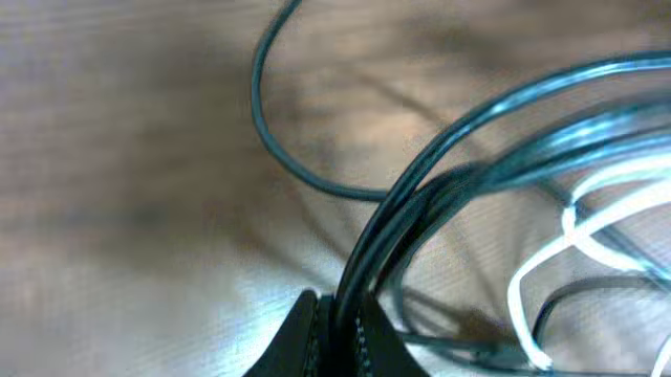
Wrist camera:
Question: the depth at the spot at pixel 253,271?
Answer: Depth: 155 millimetres.

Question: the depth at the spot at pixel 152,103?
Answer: Depth: 152 millimetres.

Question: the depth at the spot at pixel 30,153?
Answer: Depth: 139 millimetres.

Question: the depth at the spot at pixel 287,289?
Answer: Depth: 158 millimetres.

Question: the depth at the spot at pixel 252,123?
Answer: Depth: 161 millimetres.

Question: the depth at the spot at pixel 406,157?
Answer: Depth: 177 millimetres.

